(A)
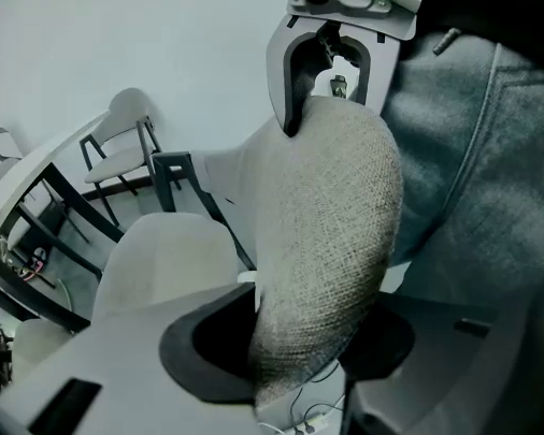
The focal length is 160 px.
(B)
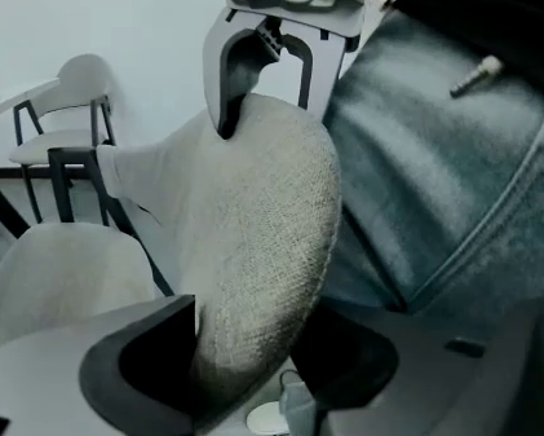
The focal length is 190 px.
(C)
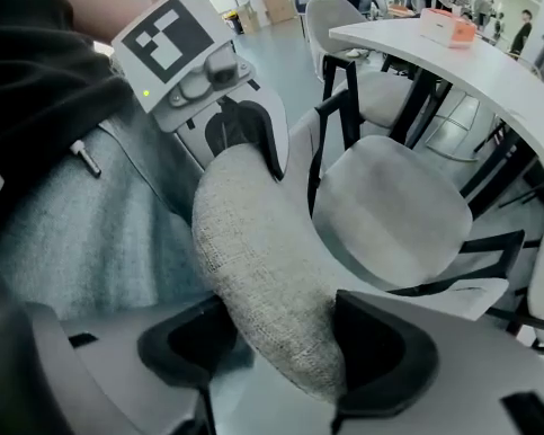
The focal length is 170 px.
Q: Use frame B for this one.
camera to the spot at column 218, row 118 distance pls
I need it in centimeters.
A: 14.3
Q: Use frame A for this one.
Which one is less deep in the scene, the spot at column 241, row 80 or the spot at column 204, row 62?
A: spot at column 204, row 62
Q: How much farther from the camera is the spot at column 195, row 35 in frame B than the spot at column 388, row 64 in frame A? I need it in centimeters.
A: 60.8
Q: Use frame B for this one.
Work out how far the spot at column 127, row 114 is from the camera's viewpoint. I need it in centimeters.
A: 80.4
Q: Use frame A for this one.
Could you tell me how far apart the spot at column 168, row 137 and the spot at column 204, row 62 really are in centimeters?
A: 59.8
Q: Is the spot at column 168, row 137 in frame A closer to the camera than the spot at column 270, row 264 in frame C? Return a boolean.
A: False
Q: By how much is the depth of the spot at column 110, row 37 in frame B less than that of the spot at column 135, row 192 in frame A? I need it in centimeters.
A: 75.4
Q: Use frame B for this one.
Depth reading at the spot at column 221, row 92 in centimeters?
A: 13.1
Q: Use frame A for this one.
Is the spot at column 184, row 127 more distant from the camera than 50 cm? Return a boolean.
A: True
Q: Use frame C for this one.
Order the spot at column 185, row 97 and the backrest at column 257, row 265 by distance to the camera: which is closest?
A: backrest at column 257, row 265
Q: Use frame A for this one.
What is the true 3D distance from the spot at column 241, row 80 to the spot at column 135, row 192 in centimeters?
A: 133.0
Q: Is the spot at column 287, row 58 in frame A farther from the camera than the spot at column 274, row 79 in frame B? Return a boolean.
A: False
